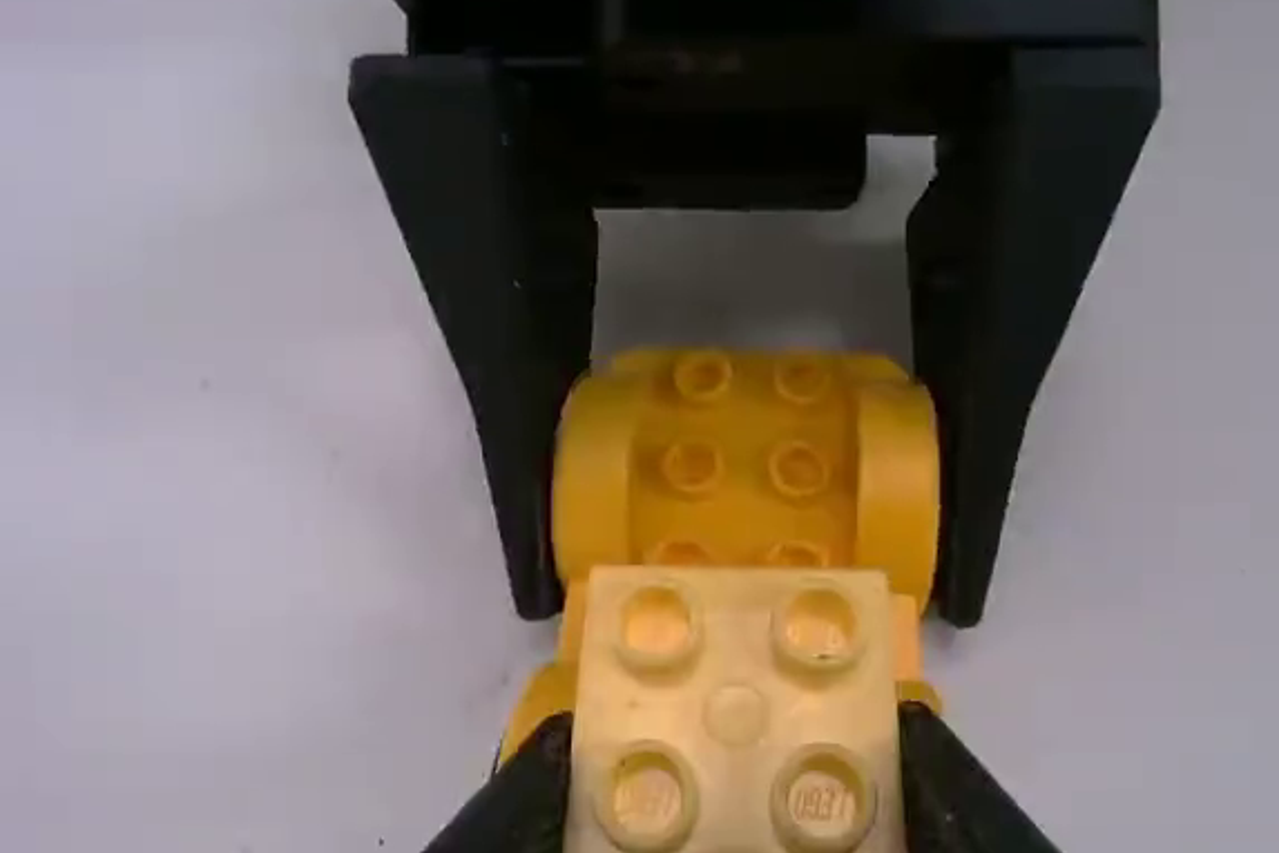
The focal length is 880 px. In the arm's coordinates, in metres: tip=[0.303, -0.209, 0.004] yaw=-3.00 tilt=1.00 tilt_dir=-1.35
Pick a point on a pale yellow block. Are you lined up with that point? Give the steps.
Pale yellow block: pixel (735, 791)
Where the gripper would land if lowered vertically: (737, 755)
Error right in the picture ≈ 0.001 m
Error up in the picture ≈ -0.006 m
Picture right, in the arm's axes = (cos(yaw), sin(yaw)) = (cos(-3.00), sin(-3.00)) = (-0.990, -0.141)
Picture up, in the arm's axes = (-sin(yaw), cos(yaw)) = (0.141, -0.990)
Move = error right · picture right + error up · picture up = 0.001 · (-0.990, -0.141) + (-0.006) · (0.141, -0.990) = (-0.002, 0.006) m
New position = tip + move = (0.303, -0.209) + (-0.002, 0.006) = (0.301, -0.203) m
Length of the move = √((-0.002)² + 0.006²) = 0.006 m
Lined up (within 0.02 m)? 0.006 < 0.02, so yes
